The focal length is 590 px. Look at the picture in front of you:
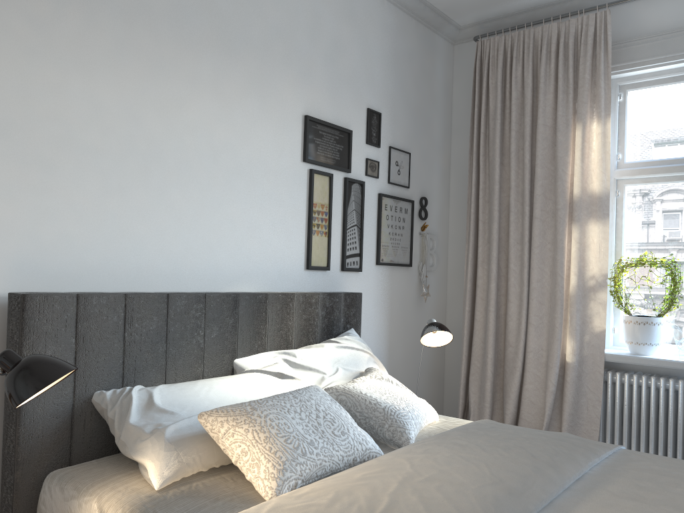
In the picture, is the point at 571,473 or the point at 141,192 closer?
the point at 571,473

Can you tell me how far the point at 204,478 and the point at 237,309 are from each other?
812mm

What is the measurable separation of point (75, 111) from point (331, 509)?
155 cm

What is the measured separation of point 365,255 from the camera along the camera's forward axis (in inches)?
131

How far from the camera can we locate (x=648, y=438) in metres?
3.23

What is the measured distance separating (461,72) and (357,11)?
1100 mm

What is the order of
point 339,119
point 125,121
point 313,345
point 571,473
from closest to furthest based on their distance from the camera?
point 571,473 < point 125,121 < point 313,345 < point 339,119

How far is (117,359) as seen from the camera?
1.99m

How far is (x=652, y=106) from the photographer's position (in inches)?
134

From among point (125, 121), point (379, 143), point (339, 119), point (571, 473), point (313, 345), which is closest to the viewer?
point (571, 473)

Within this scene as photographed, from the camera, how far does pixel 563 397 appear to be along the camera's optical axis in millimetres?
3299

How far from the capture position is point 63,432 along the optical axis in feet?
6.07

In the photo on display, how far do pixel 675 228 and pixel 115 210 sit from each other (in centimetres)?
294

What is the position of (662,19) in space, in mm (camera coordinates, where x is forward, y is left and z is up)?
(3286, -1777, 1378)

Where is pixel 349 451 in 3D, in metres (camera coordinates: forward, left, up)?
(1.80, -0.02, -0.56)

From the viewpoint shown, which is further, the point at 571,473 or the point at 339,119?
the point at 339,119

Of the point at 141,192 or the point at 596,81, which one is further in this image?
the point at 596,81

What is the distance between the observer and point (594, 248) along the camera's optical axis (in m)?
3.27

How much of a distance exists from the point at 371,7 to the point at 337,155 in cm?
94

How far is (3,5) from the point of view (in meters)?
1.85

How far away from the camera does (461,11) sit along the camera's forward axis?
3.73m

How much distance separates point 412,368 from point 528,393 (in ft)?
2.35

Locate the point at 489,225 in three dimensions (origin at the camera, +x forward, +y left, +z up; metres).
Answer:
(3.65, -0.91, 0.26)
